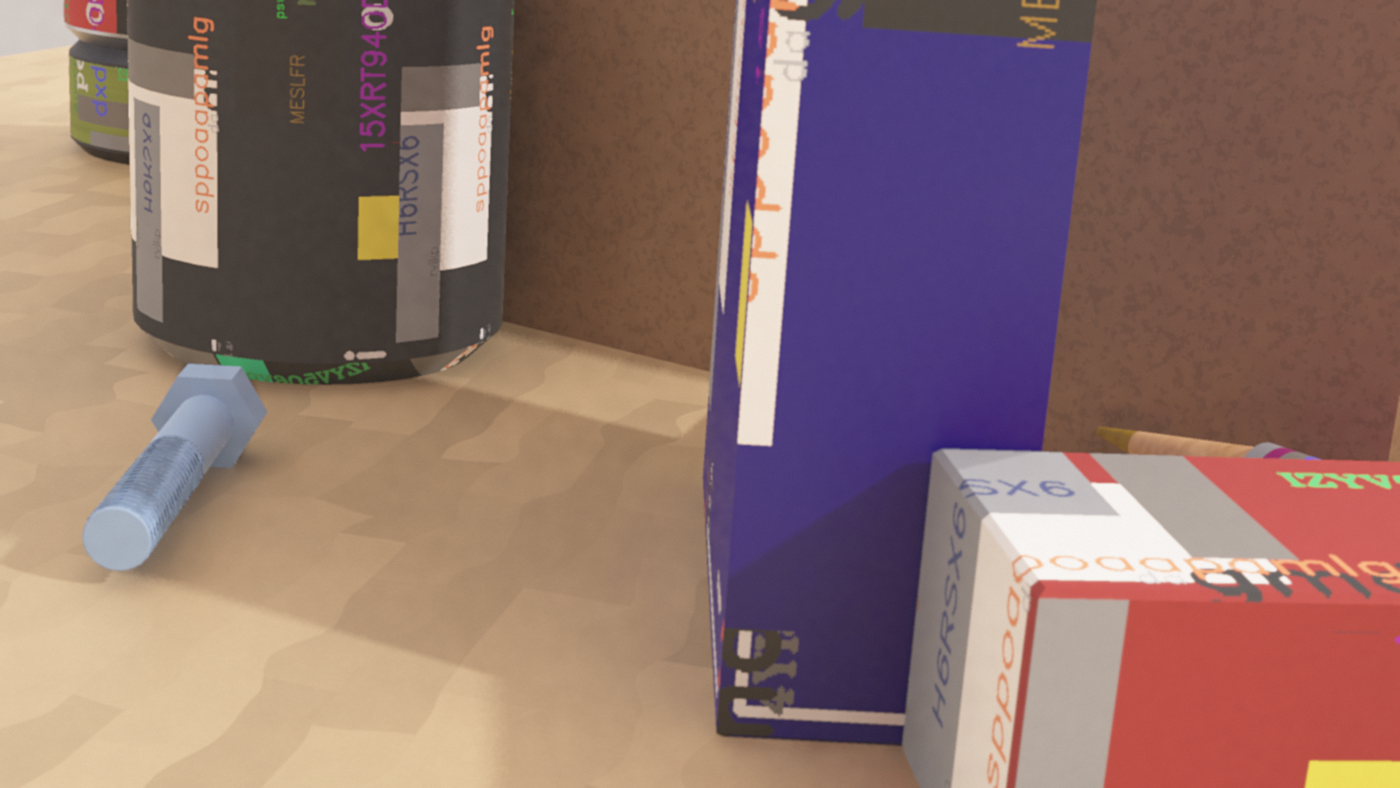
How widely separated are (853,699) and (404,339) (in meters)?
0.16

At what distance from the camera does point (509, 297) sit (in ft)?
1.40

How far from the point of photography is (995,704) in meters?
0.20

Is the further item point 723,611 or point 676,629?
point 676,629

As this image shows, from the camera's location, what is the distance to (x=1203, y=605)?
0.607ft

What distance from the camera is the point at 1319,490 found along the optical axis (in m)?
0.22

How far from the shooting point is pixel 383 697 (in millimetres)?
242

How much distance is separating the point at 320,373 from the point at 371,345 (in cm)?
1.2

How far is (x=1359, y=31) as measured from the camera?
0.31 metres

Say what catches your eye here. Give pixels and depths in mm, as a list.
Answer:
- bolt (174, 462): 287 mm

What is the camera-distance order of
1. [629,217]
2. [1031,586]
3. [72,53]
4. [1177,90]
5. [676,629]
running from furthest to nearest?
1. [72,53]
2. [629,217]
3. [1177,90]
4. [676,629]
5. [1031,586]

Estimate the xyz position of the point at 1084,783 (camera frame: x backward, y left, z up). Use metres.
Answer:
(-0.189, -0.038, -0.039)

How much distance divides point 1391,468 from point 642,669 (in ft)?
0.32

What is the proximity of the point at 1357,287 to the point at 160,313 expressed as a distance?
22.3 centimetres

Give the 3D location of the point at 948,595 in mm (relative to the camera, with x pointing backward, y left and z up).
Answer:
(-216, -28, -23)

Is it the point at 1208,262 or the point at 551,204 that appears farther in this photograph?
the point at 551,204

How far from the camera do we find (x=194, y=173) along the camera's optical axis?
0.36 meters

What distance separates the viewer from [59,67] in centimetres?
78.7
